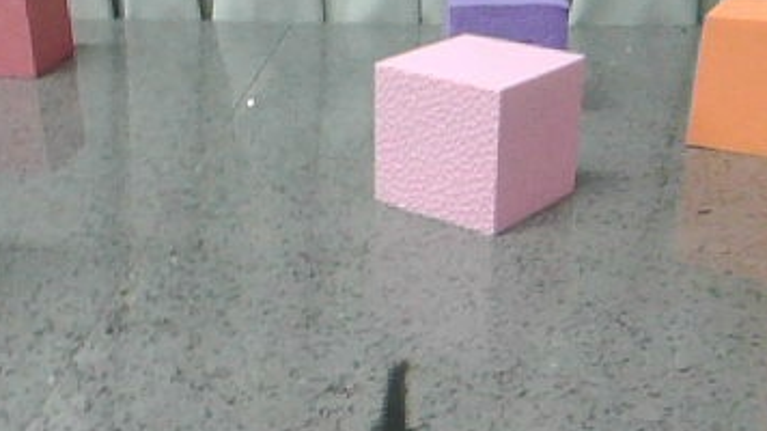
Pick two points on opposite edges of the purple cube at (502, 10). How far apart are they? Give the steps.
Real size ≈ 5.9 cm
Endpoints: (449, 4), (567, 18)
Apparent size = √((567 − 449)² + (18 − 4)²) = 119 px
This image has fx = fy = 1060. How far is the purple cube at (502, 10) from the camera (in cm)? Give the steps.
Depth = focal length × real size ÷ apparent size = 1060 × 5.9 ÷ 119 = 52.6 cm
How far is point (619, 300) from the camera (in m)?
0.36
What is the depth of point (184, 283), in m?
0.38
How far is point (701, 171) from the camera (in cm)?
47.4
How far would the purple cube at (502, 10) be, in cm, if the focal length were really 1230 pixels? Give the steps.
Depth = focal length × real size ÷ apparent size = 1230 × 5.9 ÷ 119 = 61.0 cm
